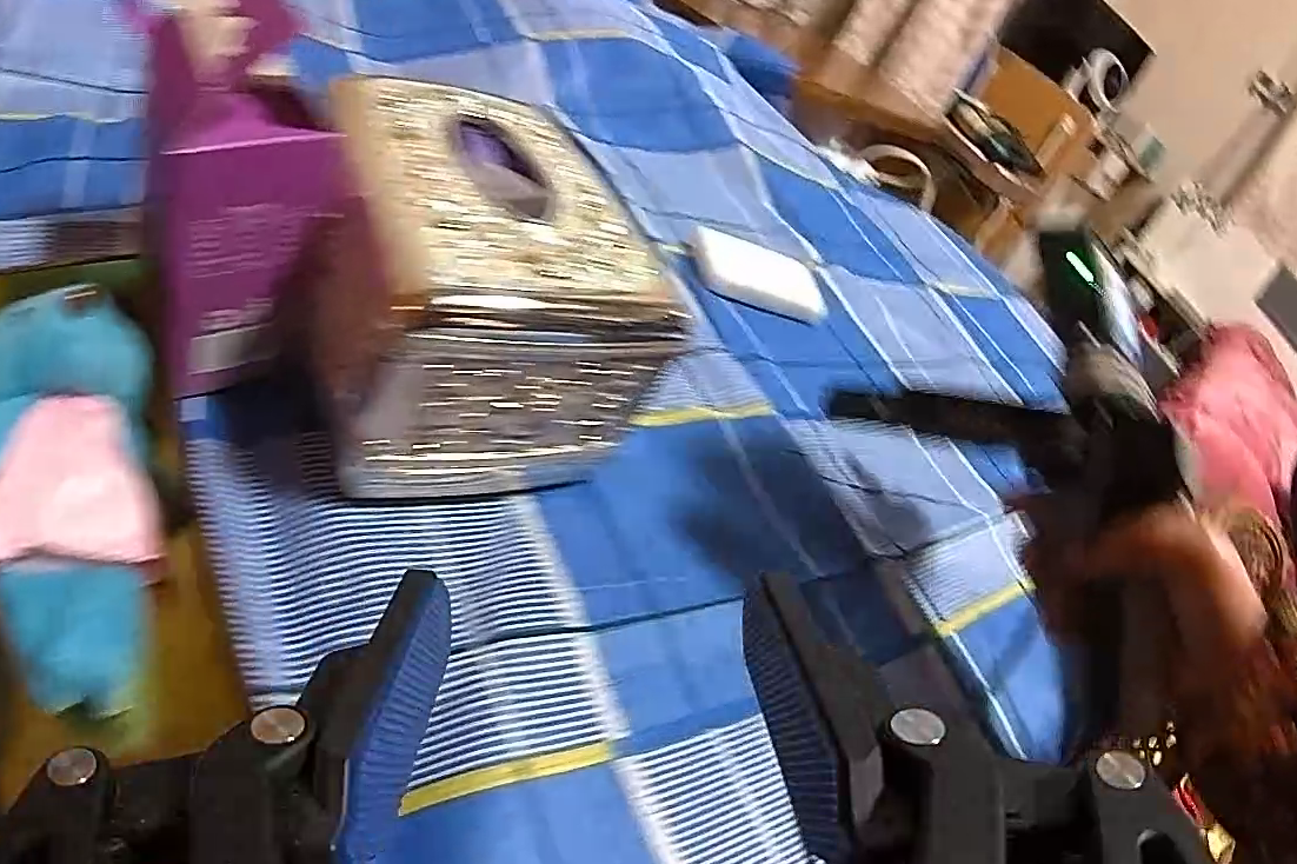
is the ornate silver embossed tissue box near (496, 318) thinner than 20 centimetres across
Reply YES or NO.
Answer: YES
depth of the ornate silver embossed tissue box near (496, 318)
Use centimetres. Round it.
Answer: approximately 22 centimetres
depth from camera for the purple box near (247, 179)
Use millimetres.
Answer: approximately 213 millimetres
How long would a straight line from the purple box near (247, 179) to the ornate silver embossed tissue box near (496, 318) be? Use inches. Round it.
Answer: approximately 4 inches
